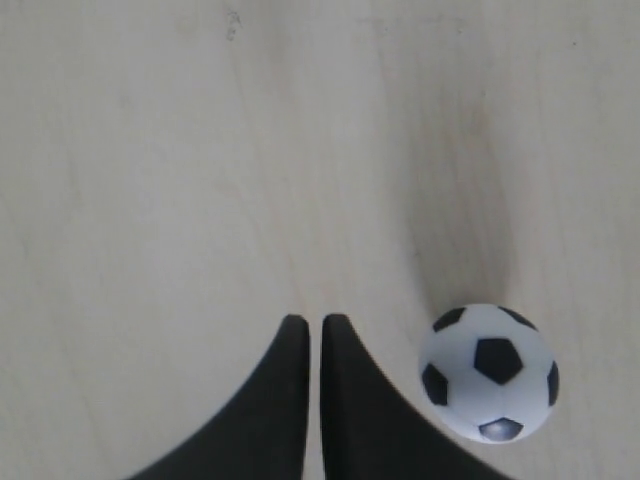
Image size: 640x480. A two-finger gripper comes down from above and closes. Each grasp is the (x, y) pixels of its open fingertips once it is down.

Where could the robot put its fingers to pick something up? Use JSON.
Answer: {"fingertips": [[387, 386], [570, 308]]}

